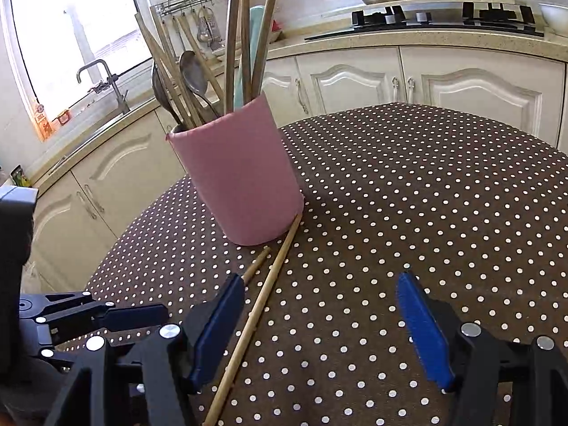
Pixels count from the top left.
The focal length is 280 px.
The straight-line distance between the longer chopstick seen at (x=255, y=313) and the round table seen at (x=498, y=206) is 190 millimetres.
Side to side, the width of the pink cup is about 76 millimetres.
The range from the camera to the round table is 180 millimetres.
